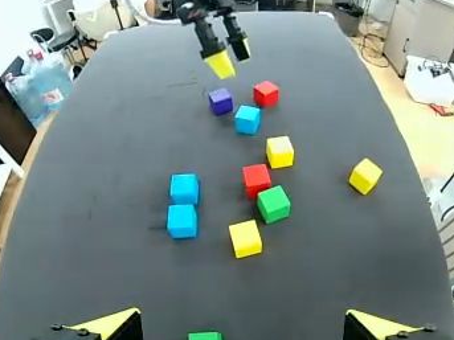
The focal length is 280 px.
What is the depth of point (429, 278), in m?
0.296
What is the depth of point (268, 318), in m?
0.294
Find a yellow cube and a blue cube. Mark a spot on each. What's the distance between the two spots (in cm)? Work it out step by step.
Yellow cube: at (245, 236), depth ≈ 31.2 cm
Blue cube: at (180, 213), depth ≈ 33.0 cm
Difference in the image plane ≈ 8.1 cm
Depth difference = 33.0 - 31.2 = 1.8 cm
Straight-line distance = √(difference in the image plane² + depth difference²) = √(8.1² + 1.8²) = 8.3 cm
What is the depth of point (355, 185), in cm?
36.0
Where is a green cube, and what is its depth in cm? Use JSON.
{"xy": [274, 205], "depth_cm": 32.6}
